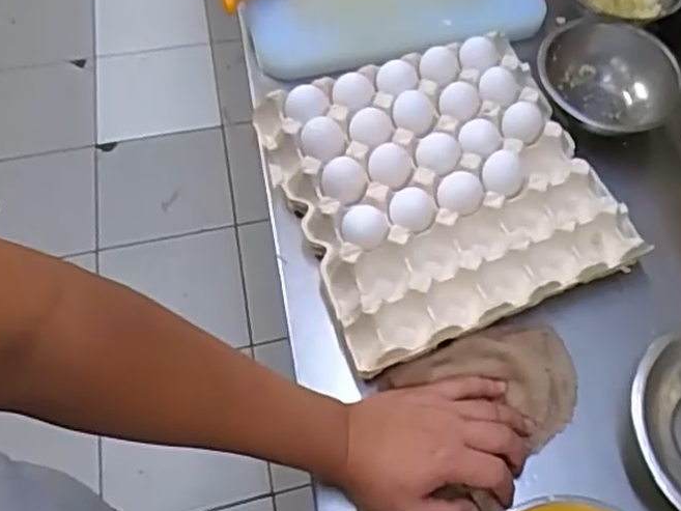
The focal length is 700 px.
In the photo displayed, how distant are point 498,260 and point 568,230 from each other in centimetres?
7.0

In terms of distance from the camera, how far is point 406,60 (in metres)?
0.712

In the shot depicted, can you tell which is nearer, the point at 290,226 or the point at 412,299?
the point at 412,299

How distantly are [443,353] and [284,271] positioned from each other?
7.04 inches

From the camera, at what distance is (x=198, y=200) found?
202.2 cm

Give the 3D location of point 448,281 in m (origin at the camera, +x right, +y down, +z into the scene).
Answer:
(0.097, 0.023, 0.625)

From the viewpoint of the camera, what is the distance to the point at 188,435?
1.574 feet

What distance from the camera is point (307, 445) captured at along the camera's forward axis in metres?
0.507

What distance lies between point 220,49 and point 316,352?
5.330 feet

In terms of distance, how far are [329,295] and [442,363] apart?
0.118m

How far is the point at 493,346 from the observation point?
1.953ft

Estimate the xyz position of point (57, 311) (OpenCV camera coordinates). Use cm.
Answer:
(-13.7, 2.6, 37.4)

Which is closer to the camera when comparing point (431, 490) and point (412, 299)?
point (431, 490)

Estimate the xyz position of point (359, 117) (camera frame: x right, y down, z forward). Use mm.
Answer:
(19, -136, 683)

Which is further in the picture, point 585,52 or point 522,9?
point 522,9

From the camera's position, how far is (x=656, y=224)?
0.732m

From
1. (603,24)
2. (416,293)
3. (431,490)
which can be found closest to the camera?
(431,490)

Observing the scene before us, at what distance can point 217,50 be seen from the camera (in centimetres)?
210.2

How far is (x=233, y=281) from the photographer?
186.4 cm

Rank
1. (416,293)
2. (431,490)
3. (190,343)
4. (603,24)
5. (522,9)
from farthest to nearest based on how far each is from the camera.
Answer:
(522,9) → (603,24) → (416,293) → (431,490) → (190,343)

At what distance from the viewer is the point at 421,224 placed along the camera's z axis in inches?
25.05

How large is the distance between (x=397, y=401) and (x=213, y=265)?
1335 mm

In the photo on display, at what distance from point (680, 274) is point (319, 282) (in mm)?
403
